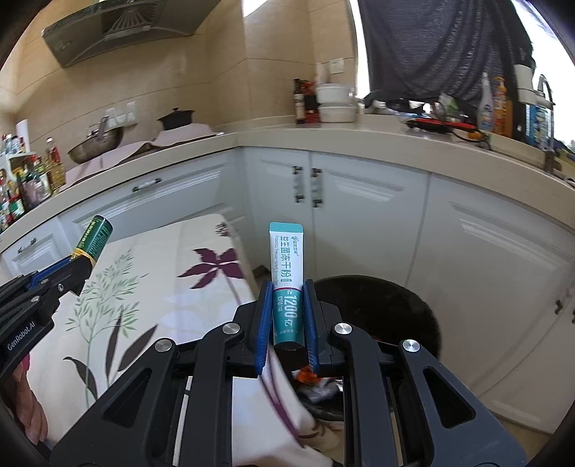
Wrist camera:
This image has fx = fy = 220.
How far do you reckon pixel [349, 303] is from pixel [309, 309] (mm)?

Roughly 349 millimeters.

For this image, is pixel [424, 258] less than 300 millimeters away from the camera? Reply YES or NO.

NO

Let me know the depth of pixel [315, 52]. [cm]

Its depth is about 95.0 centimeters.

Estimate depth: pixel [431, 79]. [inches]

Pixel [431, 79] sits about 25.4 inches away.

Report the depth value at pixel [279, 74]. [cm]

90.0 centimeters, roughly.

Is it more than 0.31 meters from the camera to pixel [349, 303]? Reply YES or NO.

YES

